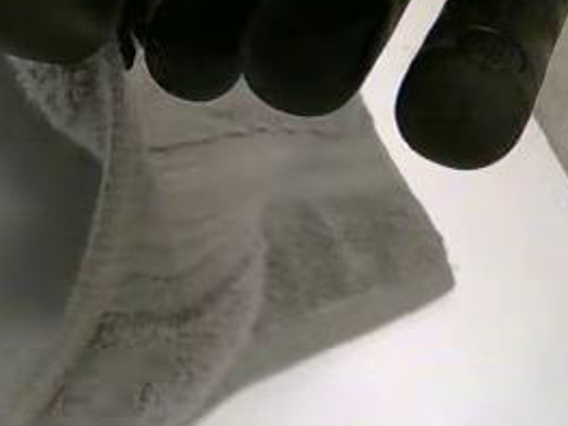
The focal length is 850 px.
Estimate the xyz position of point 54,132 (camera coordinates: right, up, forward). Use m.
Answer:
(-0.088, 0.031, 0.317)

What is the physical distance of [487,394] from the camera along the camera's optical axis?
46.9 centimetres

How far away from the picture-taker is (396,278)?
0.45 m

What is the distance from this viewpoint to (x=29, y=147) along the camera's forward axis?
30.6cm

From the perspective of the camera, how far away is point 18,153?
0.30m

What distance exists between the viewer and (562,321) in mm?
586

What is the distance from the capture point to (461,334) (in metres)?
0.48

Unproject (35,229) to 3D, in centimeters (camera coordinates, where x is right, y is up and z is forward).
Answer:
(-8.8, -0.6, 29.4)

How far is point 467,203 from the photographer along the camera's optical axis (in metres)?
0.57

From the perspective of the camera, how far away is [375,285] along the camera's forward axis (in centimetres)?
43.1

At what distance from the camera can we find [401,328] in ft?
1.44
